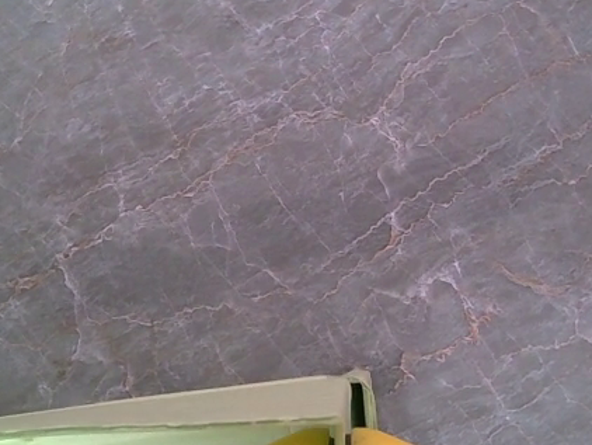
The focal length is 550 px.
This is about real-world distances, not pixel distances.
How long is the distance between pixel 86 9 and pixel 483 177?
0.20 metres

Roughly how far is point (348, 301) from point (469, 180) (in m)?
0.07

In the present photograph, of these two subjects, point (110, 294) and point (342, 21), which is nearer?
point (110, 294)

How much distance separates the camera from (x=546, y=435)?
7.60 inches

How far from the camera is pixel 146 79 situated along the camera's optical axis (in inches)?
10.17

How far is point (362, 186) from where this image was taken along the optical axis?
0.23 meters

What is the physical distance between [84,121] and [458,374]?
0.638 feet

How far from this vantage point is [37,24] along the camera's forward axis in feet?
0.90

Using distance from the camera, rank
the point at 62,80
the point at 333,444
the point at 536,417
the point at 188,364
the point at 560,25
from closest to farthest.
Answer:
the point at 333,444, the point at 536,417, the point at 188,364, the point at 560,25, the point at 62,80

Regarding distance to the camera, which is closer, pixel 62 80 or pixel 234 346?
pixel 234 346

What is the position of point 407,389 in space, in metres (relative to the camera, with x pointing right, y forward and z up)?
(0.043, 0.205, -0.064)

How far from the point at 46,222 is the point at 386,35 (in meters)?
0.17

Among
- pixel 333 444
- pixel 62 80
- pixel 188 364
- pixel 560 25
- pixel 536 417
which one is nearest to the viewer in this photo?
pixel 333 444

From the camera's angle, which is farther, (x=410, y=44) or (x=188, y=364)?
(x=410, y=44)

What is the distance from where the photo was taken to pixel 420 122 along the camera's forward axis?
0.771ft

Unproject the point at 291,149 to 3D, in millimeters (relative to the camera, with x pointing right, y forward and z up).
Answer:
(-2, 239, 31)

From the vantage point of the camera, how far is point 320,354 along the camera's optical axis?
213 millimetres

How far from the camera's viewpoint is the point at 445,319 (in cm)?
21.0

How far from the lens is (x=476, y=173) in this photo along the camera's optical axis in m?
0.23

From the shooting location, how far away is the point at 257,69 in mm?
252

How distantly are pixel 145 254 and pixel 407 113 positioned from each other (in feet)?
0.42

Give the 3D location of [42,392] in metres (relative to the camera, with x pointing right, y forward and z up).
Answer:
(-0.101, 0.224, -0.068)

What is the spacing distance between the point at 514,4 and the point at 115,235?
0.20 metres
